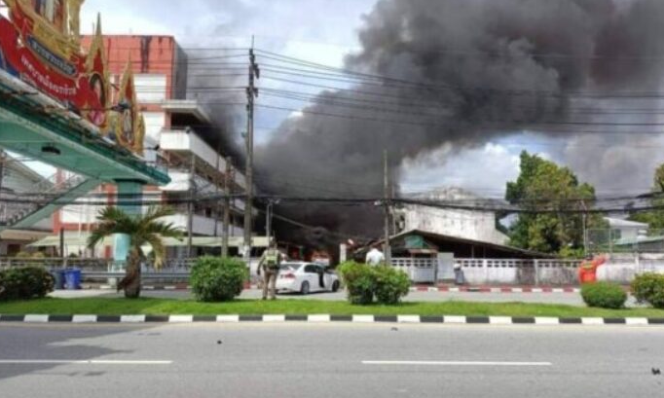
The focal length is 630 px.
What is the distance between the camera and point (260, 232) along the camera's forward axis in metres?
60.0

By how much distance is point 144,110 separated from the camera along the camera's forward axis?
48.5 m

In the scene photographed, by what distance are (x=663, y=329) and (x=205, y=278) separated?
967cm

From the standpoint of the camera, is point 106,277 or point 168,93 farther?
point 168,93

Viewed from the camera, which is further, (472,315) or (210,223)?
(210,223)

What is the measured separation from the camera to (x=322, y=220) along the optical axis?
167 feet

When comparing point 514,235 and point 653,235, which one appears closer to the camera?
point 653,235

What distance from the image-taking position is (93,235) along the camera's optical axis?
51.1ft

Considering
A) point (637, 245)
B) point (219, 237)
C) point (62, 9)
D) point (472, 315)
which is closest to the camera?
point (472, 315)

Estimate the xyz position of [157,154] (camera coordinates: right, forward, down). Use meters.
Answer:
(-11.43, 41.29, -2.93)

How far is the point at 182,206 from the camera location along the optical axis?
42.6 metres

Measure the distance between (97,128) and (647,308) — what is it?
1859cm

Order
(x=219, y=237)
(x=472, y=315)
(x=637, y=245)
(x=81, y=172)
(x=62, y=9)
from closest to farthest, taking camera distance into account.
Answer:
(x=472, y=315), (x=62, y=9), (x=81, y=172), (x=637, y=245), (x=219, y=237)

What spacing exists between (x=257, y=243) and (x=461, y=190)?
20898mm

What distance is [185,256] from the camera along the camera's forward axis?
3834cm

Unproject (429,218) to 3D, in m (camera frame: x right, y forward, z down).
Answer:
(9.12, 58.81, 1.81)

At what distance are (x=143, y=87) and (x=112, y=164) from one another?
82.6 ft

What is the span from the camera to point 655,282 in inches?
572

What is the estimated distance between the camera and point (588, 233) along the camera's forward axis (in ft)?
124

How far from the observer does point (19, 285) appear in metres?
15.1

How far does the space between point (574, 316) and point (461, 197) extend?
44369 mm

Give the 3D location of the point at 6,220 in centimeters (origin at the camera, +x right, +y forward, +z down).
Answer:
(-1476, 2861, 97)

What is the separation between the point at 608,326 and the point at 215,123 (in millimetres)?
43511
